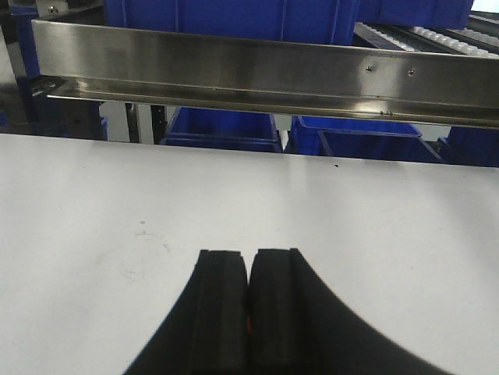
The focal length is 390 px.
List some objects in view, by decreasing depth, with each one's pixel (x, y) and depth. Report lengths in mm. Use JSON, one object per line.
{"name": "blue plastic crate", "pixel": [479, 147], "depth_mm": 1052}
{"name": "blue plastic crate", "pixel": [316, 21], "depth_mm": 496}

